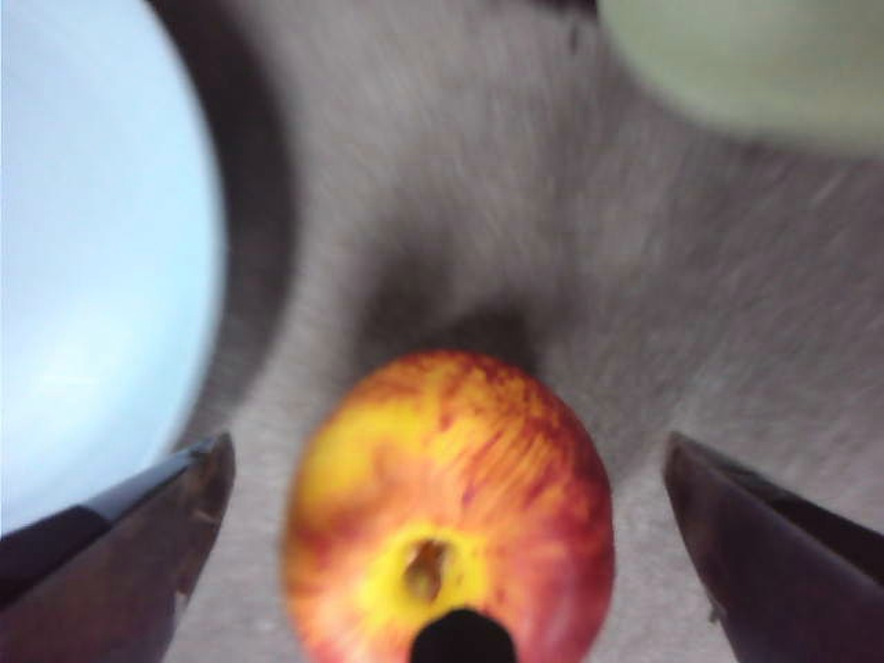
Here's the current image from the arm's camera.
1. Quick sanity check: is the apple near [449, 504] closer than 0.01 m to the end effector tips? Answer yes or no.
no
